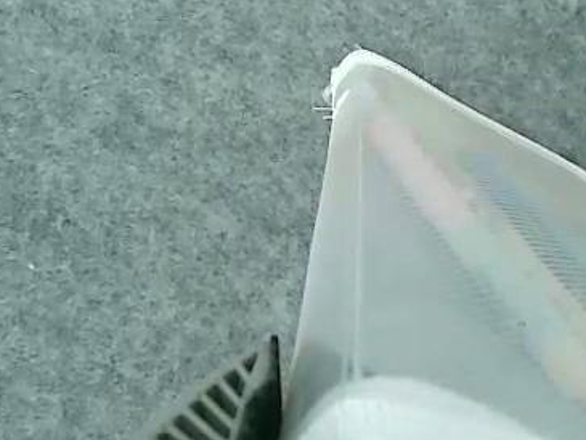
Camera-to-point [249, 76] range?
a) 59.3 cm
b) 130.1 cm
c) 27.0 cm
d) 12.3 cm
c) 27.0 cm
How far do you reckon point [312, 8] is from point [249, 76]?
a) 1.4 cm
b) 2.2 cm
c) 3.5 cm
d) 0.9 cm
c) 3.5 cm
How far does point [76, 371] lie from the point of view of this shot?
a) 25.2 cm
b) 9.5 cm
c) 15.5 cm
d) 5.8 cm
a) 25.2 cm
the depth at point [166, 127]?
a) 26.6 cm
b) 15.7 cm
c) 9.3 cm
d) 5.5 cm
a) 26.6 cm
I want to know how far point [312, 8] is from the camera.
a) 27.5 cm
b) 12.6 cm
a) 27.5 cm
